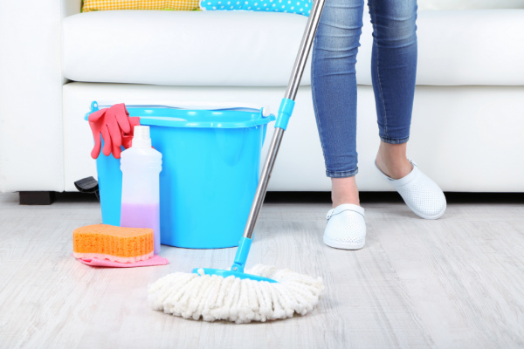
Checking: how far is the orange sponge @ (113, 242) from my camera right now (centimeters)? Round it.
I'd estimate 180 cm.
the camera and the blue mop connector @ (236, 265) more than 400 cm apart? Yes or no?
no
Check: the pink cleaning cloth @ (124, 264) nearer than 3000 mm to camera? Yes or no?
yes
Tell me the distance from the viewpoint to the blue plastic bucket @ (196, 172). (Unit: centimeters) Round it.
The camera is 190 cm from the blue plastic bucket @ (196, 172).
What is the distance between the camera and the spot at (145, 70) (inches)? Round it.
It's 86 in away.
